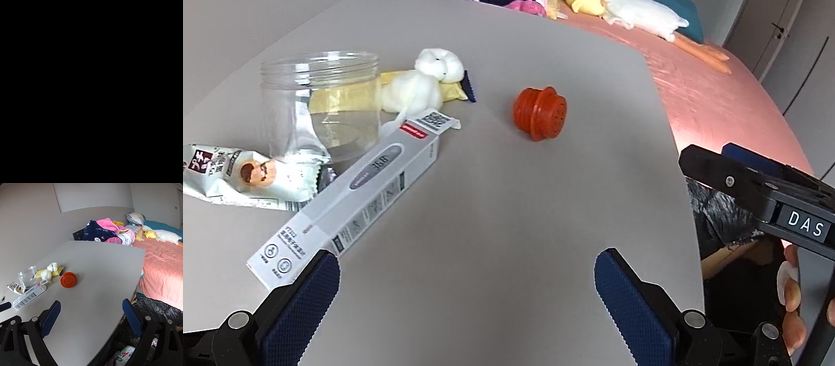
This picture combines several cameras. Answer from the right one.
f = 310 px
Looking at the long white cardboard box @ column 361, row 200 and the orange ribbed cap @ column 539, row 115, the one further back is the orange ribbed cap.
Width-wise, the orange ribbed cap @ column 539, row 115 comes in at 4.3 cm.
